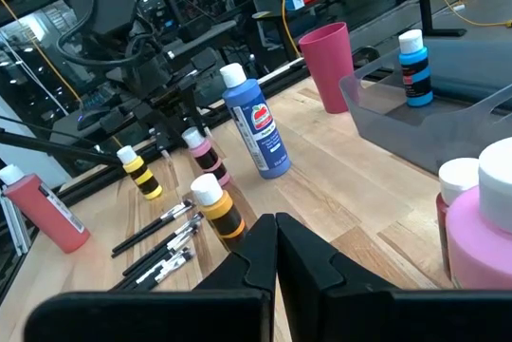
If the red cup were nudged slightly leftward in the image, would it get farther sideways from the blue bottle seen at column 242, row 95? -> no
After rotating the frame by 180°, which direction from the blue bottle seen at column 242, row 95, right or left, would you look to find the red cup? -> left
